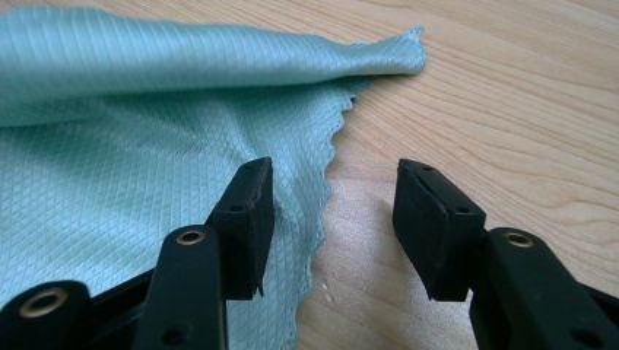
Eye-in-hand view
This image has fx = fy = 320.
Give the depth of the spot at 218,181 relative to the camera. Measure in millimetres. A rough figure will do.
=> 99
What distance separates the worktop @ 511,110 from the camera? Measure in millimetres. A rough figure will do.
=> 134
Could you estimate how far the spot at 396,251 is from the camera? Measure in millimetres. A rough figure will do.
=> 103
